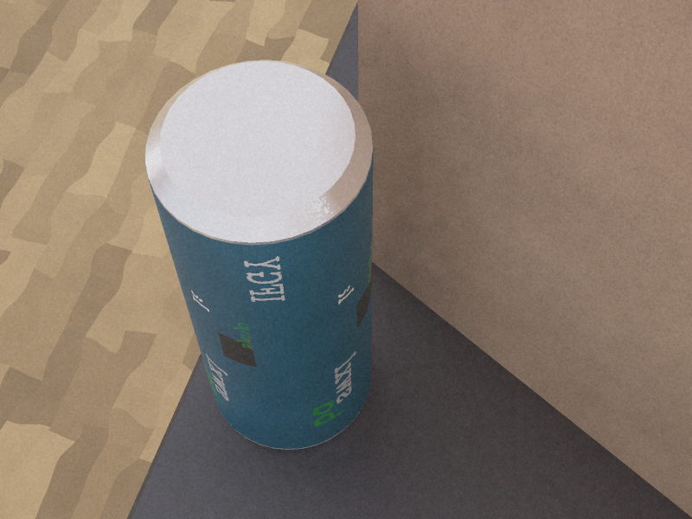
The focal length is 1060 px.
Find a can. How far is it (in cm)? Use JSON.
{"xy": [272, 243], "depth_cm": 23.3}
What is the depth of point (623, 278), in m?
0.271
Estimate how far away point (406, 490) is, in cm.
33.7
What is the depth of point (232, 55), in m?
1.270
